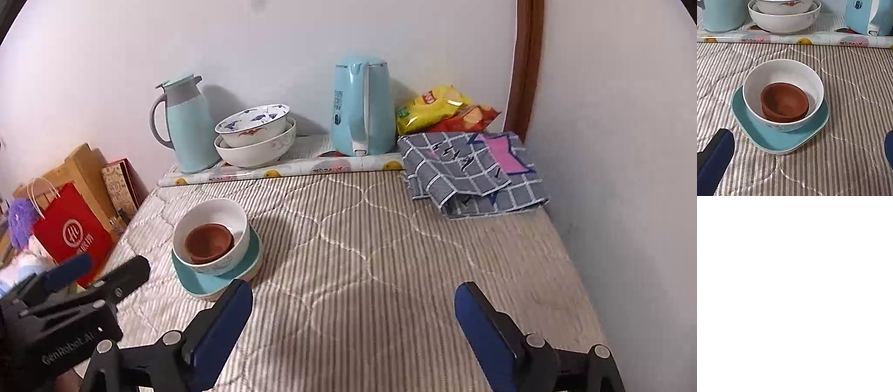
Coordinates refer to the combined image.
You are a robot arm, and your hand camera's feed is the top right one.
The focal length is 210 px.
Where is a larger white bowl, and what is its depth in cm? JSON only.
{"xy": [784, 20], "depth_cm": 47.5}
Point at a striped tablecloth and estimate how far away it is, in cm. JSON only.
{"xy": [846, 110], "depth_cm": 38.4}
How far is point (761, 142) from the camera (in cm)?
30.2
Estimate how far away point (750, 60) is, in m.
0.472
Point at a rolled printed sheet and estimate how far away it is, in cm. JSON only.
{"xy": [795, 39], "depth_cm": 51.1}
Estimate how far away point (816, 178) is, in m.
0.286
